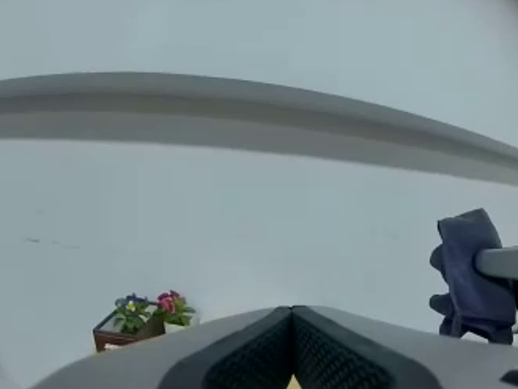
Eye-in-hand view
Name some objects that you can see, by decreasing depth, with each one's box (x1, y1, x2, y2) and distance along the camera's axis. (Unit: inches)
potted flower plant: [93, 290, 195, 351]; 19.5 in
brown planter box: [93, 312, 165, 353]; 17.1 in

